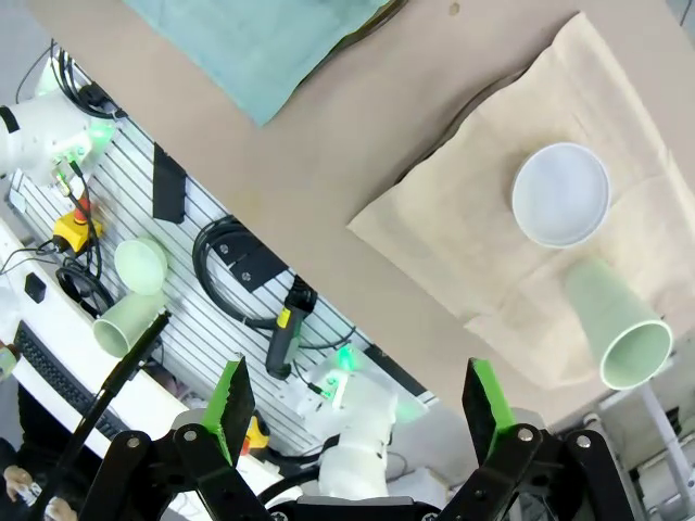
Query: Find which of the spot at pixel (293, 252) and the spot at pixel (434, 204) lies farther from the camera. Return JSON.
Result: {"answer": "spot at pixel (293, 252)"}
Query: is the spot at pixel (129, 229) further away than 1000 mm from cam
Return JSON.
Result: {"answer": false}
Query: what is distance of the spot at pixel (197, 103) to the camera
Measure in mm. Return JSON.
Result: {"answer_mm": 413}
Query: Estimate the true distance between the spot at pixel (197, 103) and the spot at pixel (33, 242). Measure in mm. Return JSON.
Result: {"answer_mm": 637}
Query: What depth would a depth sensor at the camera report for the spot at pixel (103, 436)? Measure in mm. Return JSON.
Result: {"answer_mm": 931}
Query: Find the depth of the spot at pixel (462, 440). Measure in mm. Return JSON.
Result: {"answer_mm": 1769}
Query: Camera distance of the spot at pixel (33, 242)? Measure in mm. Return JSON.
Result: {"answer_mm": 699}
